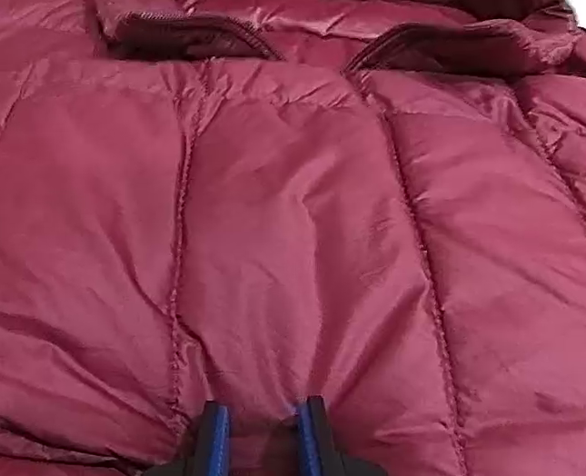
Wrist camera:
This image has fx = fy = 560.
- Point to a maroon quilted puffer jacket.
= (261, 235)
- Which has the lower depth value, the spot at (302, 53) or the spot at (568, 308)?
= spot at (568, 308)
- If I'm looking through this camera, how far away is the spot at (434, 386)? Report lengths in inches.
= 4.4
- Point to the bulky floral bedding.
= Bulky floral bedding not found.
